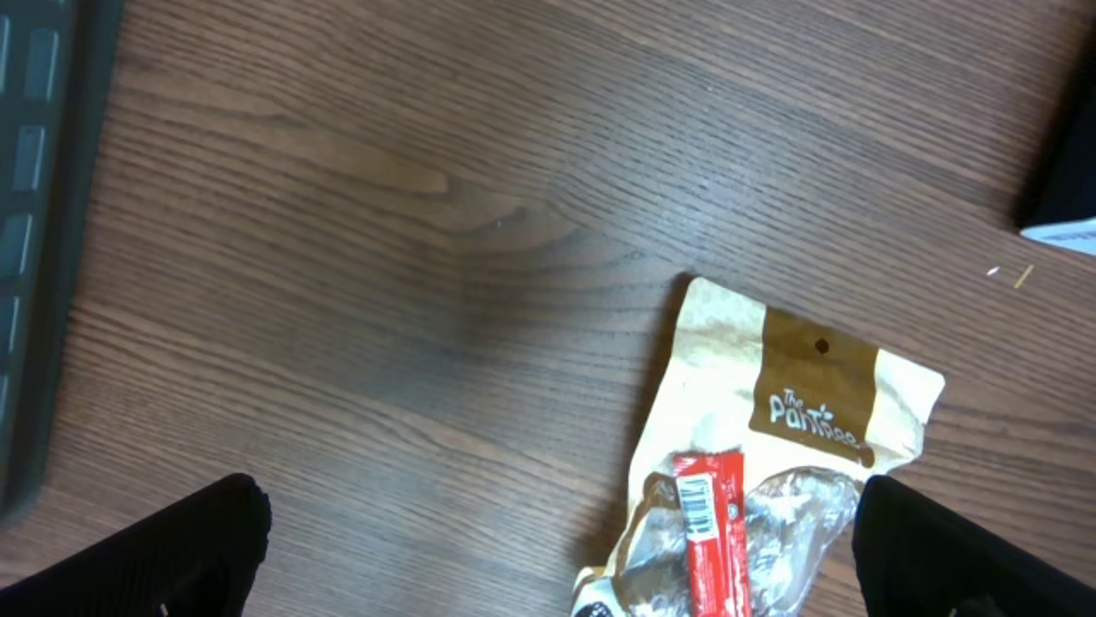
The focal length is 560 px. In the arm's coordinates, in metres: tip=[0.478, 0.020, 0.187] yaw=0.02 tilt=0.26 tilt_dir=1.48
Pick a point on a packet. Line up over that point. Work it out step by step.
Packet: at (781, 393)
Spot straight below the gripper: (537, 301)
Offset right in the image ≈ 0.115 m
Offset up in the image ≈ -0.037 m
Image right, in the arm's axes = (cos(yaw), sin(yaw)) = (cos(0.02), sin(0.02)) = (1.000, 0.020)
Image up, in the arm's axes = (-sin(yaw), cos(yaw)) = (-0.020, 1.000)
Move = offset right * image right + offset up * image up = 0.115 * (1.000, 0.020) + (-0.037) * (-0.020, 1.000) = (0.116, -0.035) m
Target = tip + move = (0.478, 0.020) + (0.116, -0.035) = (0.594, -0.015) m
Length of the move = sqrt(0.116^2 + (-0.035)^2) = 0.121 m
Lined up before moving (within 0.02 m)? 0.121 >= 0.02, so no
